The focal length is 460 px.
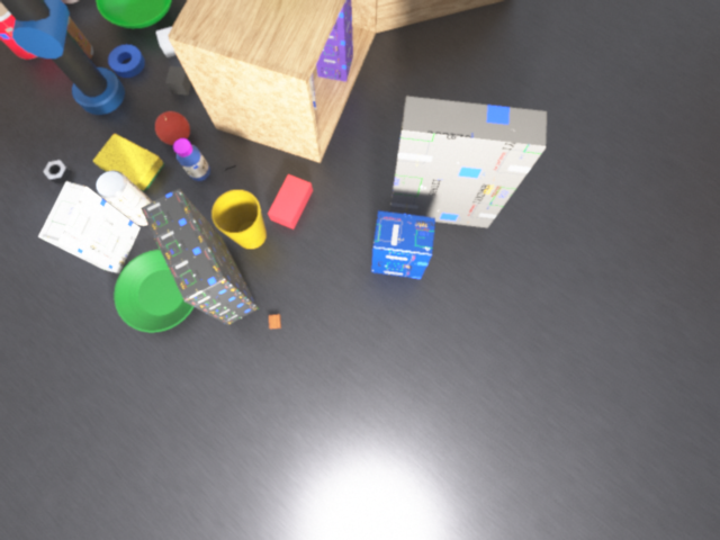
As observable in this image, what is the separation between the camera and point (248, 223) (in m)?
0.910

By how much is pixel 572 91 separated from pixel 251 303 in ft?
2.627

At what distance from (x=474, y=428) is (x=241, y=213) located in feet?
1.889

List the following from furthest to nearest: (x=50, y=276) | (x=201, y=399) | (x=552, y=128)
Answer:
(x=552, y=128), (x=50, y=276), (x=201, y=399)

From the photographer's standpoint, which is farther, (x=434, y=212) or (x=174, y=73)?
(x=174, y=73)

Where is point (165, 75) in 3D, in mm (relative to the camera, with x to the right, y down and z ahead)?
(-423, -423, 1008)

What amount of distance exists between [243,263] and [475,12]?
765 millimetres

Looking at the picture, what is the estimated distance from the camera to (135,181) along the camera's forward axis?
0.903 m

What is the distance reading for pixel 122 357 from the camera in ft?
2.772

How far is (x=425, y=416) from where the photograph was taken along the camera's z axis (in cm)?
81.3

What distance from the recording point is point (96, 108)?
0.958m

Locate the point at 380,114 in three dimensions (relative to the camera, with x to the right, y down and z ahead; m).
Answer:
(0.044, -0.330, 0.979)

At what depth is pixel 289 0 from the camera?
2.454 feet

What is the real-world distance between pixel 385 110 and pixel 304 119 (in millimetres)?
238

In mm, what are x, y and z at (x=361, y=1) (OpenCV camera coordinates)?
(3, -555, 957)

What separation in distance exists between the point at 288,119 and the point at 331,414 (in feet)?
1.743

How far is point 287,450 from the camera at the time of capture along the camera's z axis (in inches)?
31.49

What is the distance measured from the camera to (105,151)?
3.023 feet

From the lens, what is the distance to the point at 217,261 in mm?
679

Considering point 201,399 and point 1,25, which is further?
point 1,25

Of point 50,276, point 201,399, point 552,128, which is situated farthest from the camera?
point 552,128

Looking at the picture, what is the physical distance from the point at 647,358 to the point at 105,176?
1013mm
